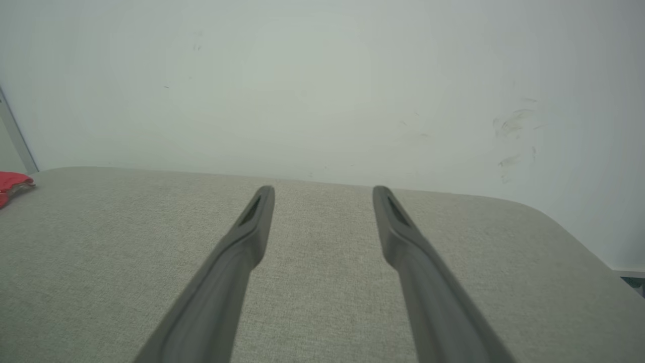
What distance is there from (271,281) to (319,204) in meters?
0.164

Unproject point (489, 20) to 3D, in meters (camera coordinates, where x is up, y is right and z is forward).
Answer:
(0.317, 0.331, 0.475)

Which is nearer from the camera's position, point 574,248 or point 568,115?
point 574,248

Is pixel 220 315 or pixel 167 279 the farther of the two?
pixel 167 279

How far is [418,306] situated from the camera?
0.066 metres

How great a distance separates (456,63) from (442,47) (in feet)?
0.145

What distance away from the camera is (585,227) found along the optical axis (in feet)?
2.040

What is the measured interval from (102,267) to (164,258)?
0.066 meters

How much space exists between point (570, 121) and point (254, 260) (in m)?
0.744

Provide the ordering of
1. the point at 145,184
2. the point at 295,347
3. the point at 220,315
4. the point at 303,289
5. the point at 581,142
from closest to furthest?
the point at 220,315 < the point at 295,347 < the point at 303,289 < the point at 145,184 < the point at 581,142

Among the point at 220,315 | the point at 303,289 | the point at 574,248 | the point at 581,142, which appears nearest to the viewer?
the point at 220,315

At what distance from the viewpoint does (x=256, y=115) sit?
2.023 feet

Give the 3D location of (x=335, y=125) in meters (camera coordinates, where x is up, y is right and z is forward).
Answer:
(0.132, 0.031, 0.599)

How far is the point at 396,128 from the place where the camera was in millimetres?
583

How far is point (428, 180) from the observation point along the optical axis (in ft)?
2.051

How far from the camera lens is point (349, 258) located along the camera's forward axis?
0.953 feet

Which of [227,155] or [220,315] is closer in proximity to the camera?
[220,315]

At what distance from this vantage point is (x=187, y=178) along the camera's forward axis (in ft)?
1.624

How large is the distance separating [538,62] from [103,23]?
1.004 metres

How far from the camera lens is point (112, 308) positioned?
0.739 ft

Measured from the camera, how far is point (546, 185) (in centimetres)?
59.1

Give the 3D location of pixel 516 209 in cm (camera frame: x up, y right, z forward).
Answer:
(-5.4, 34.7, 43.3)

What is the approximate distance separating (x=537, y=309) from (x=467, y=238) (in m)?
0.113
